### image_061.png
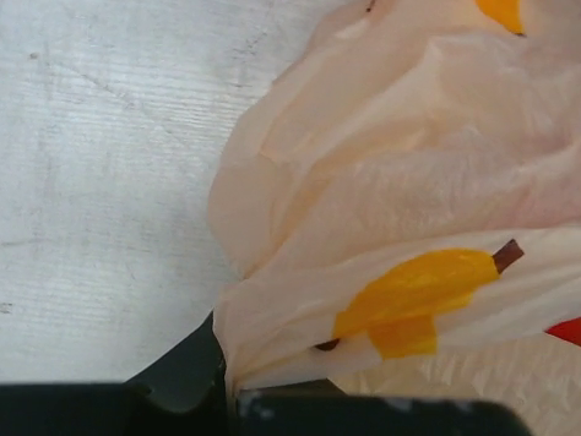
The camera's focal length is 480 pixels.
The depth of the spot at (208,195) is 233 millimetres.
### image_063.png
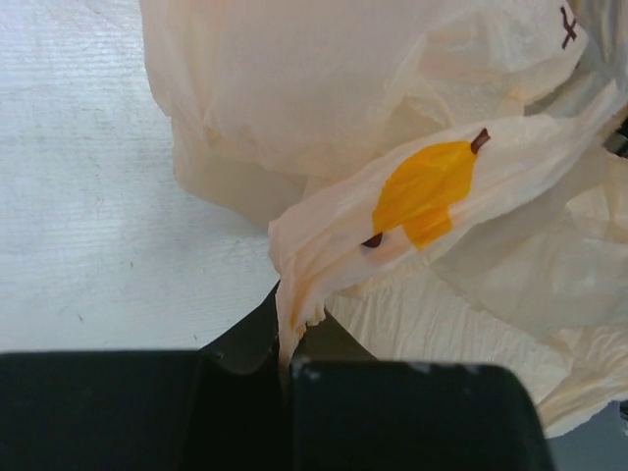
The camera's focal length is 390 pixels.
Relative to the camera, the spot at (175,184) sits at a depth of 231 millimetres.
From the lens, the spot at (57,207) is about 219 millimetres away.
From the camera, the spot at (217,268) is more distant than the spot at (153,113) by 37 millimetres.
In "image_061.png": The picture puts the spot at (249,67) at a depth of 254 millimetres.
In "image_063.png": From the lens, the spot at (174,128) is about 220 millimetres away.
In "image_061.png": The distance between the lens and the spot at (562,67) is 220 millimetres.
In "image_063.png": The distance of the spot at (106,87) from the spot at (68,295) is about 126 millimetres.
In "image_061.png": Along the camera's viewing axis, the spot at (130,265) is 252 millimetres out.
